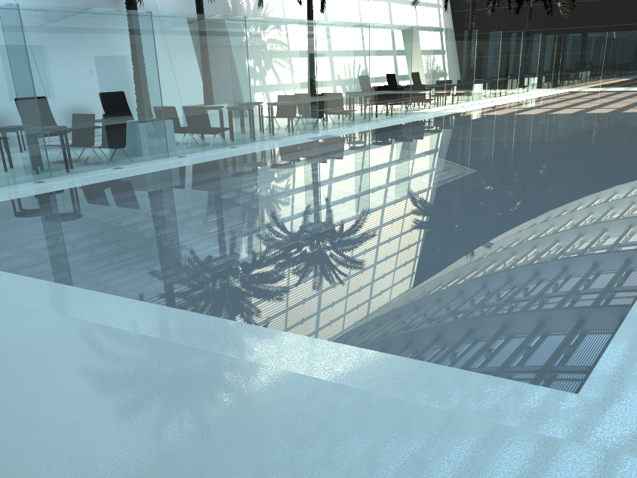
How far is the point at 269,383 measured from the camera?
357 centimetres

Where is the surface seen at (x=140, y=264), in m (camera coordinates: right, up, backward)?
(-1.68, -0.24, -6.25)

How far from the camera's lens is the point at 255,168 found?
40.4 ft

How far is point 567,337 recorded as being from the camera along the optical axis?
4199mm

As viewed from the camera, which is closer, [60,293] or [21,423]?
[21,423]

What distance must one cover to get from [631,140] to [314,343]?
12.4m

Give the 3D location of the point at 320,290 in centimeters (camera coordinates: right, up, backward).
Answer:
(2, -41, -531)

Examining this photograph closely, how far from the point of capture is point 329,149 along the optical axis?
1476cm

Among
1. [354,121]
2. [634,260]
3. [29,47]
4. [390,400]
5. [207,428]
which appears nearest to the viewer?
[207,428]

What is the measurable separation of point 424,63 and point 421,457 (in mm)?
22216

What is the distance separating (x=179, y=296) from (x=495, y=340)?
2.51m

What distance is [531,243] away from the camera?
21.4 ft

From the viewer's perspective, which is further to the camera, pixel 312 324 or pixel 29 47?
pixel 29 47

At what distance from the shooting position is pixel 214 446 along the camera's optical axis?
2929mm

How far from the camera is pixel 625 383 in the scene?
3.50m

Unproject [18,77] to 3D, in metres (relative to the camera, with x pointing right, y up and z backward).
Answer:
(-4.80, 2.53, -11.18)

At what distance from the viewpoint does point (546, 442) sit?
2.88m

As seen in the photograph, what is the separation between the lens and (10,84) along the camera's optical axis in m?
11.1

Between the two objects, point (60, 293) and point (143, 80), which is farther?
point (143, 80)

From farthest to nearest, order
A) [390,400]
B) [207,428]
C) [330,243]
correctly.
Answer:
[330,243]
[390,400]
[207,428]

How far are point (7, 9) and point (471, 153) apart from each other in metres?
8.30

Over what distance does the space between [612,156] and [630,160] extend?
0.55 meters

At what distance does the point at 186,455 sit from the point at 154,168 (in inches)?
410
